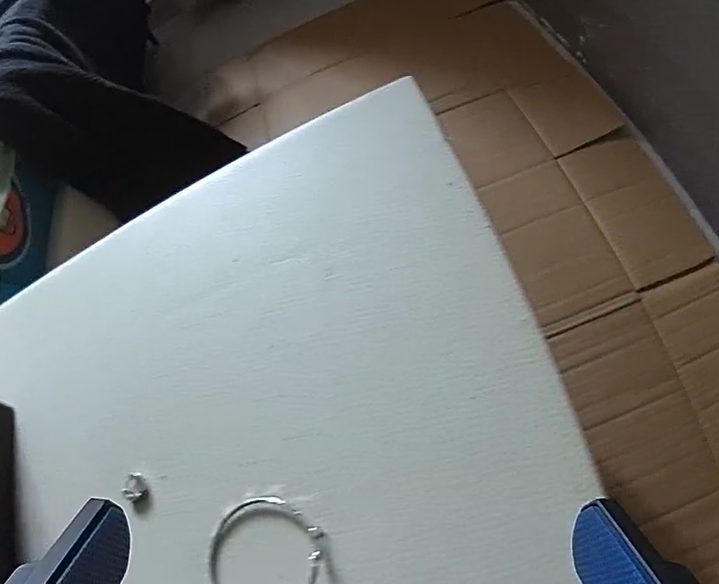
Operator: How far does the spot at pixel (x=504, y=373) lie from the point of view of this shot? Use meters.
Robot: The depth is 0.185 meters.
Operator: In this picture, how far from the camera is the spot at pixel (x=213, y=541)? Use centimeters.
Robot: 19.7 centimeters, roughly.
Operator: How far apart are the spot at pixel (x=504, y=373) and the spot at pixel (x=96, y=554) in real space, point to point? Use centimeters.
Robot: I'd say 14.3 centimeters.
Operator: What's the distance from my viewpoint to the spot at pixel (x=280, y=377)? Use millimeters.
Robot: That's 221 millimeters.
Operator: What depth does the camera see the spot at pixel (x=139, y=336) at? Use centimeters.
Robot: The depth is 26.4 centimeters.
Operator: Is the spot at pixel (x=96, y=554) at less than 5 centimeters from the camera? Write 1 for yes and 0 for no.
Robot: 0
